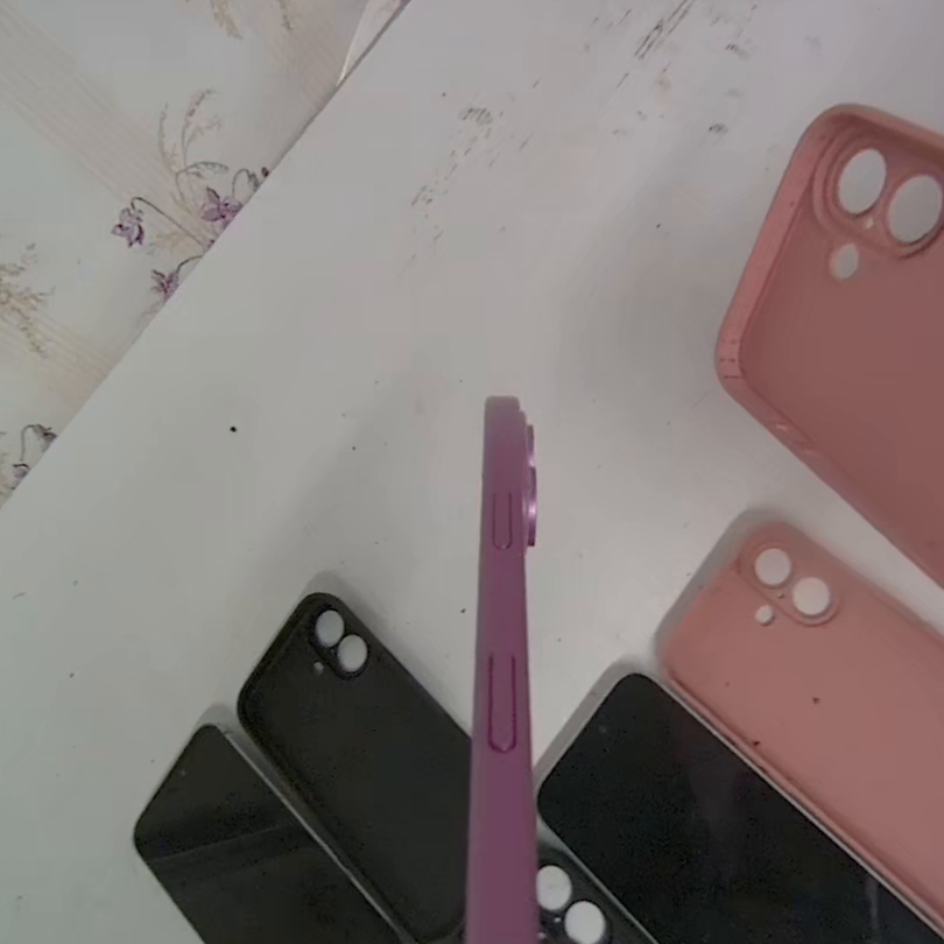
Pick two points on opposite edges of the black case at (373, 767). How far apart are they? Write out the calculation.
Actual size ~ 7.8 cm
Edge pixels: (312, 821), (443, 708)
Size in pixels = sqrt((443 - 312)**2 + (821 - 708)**2) = 173 px
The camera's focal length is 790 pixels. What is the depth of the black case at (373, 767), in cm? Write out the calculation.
Depth = focal length * actual size / size in pixels = 790 * 7.8 / 173 = 35.6 cm
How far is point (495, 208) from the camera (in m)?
0.405
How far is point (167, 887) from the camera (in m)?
0.373
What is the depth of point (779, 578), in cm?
31.1
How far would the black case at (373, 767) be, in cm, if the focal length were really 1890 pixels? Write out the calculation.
Depth = focal length * actual size / size in pixels = 1890 * 7.8 / 173 = 85.2 cm
